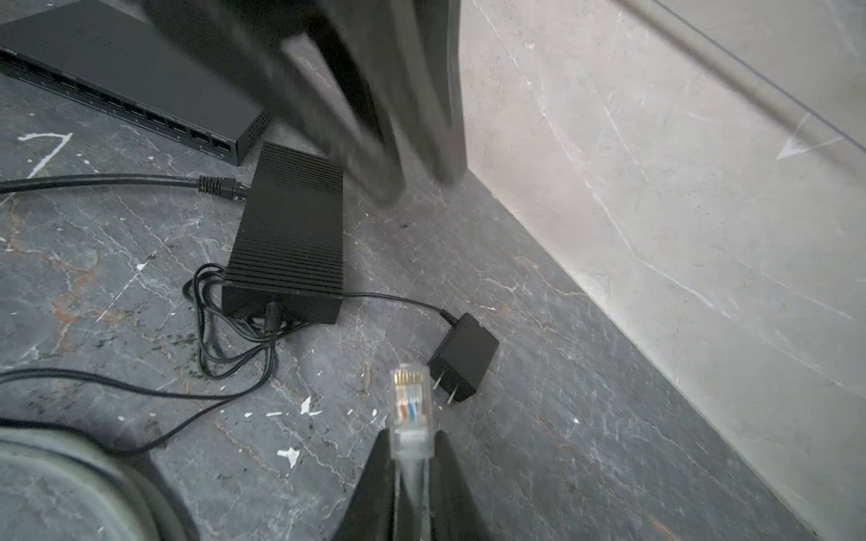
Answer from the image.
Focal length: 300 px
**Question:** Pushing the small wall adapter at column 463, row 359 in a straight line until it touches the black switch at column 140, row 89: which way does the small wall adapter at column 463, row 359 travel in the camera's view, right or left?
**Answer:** left

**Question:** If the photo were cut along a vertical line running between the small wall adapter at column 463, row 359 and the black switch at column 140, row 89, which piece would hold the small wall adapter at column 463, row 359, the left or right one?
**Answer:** right

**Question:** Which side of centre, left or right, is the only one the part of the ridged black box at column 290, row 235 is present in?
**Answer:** left

